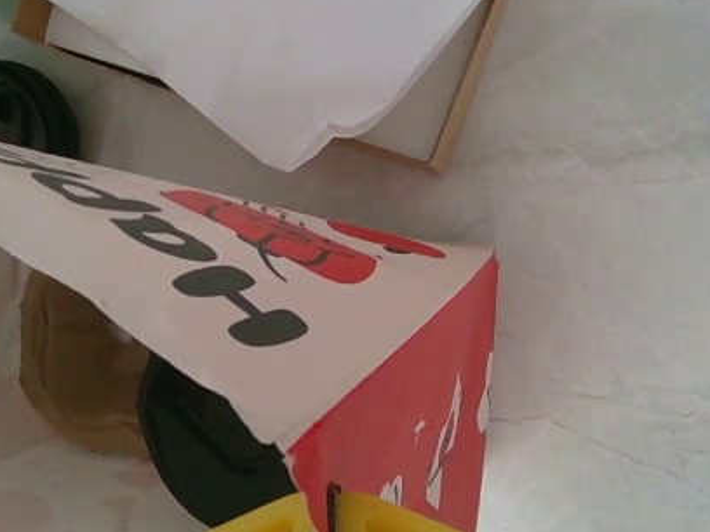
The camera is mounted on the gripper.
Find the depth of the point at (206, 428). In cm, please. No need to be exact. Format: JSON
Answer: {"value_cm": 23}
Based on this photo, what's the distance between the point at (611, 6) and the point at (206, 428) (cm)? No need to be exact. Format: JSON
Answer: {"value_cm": 25}
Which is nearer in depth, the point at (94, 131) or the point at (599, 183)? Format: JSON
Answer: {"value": "point at (599, 183)"}
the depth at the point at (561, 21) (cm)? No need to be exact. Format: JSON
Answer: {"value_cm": 31}
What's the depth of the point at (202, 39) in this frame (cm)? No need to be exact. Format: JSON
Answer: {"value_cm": 30}
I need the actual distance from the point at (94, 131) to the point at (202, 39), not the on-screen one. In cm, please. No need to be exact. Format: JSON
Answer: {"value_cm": 10}
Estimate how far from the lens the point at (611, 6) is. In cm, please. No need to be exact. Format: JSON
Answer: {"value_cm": 30}
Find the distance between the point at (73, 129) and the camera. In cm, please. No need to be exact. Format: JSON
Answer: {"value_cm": 35}
